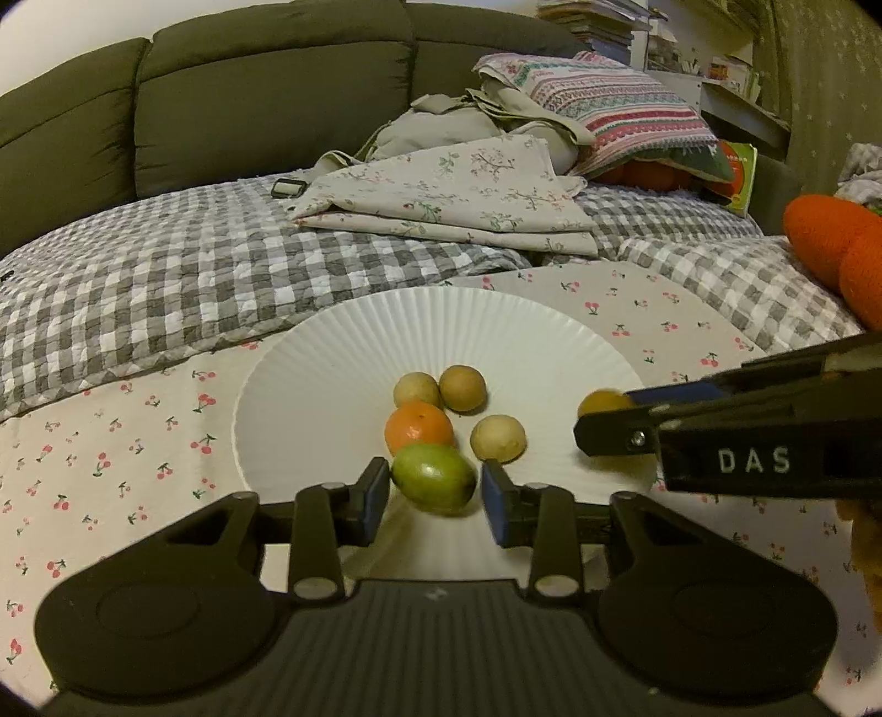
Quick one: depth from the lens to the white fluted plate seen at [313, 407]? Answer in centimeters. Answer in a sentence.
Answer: Looking through the camera, the white fluted plate seen at [313, 407] is about 21.5 centimeters away.
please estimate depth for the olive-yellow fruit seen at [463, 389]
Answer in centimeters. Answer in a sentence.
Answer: In this image, the depth of the olive-yellow fruit seen at [463, 389] is roughly 22.9 centimeters.
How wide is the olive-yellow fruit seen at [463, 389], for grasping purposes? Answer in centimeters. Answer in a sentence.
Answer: For the olive-yellow fruit seen at [463, 389], the width is 2.5 centimeters.
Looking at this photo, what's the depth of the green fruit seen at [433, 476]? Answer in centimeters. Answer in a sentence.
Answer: The green fruit seen at [433, 476] sits 15.9 centimeters from the camera.
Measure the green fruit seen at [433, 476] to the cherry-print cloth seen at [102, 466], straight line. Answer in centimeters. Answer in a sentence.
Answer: From the green fruit seen at [433, 476] to the cherry-print cloth seen at [102, 466] it is 21.6 centimeters.
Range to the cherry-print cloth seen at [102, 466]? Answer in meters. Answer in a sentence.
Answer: The cherry-print cloth seen at [102, 466] appears at a camera distance of 0.193 meters.
